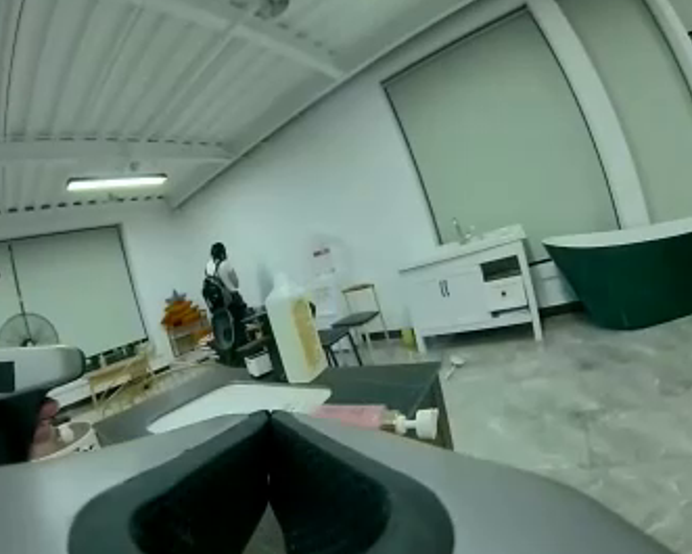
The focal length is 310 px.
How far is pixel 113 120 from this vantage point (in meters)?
2.320

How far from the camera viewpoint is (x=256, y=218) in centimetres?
415.5

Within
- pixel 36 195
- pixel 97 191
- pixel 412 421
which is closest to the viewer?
pixel 412 421

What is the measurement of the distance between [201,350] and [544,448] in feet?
13.632

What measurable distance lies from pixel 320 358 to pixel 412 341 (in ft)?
7.965

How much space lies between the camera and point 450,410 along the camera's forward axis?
1.817 m

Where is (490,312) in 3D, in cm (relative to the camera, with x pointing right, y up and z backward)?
(112.7, -27.7, -245.9)

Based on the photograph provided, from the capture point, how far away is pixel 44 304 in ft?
10.429

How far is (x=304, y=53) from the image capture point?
2.348m

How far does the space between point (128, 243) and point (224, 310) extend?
2.376m

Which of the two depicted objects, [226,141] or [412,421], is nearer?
[412,421]

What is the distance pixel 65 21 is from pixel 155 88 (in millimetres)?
1087

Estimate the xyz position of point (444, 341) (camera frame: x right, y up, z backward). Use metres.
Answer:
(0.902, -0.586, -2.904)

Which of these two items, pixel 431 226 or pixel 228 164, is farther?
pixel 228 164

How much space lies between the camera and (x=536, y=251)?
2.748 meters

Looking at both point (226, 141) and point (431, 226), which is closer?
point (431, 226)

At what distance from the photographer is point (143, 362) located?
3.803 metres

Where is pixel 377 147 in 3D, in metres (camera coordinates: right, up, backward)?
(0.358, 1.342, -3.202)

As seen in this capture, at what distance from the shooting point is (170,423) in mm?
658

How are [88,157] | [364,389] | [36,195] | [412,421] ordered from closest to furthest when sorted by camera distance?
[412,421] → [364,389] → [88,157] → [36,195]

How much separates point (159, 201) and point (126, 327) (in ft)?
7.322

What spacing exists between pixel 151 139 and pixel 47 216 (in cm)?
220.4

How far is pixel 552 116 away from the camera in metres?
2.435
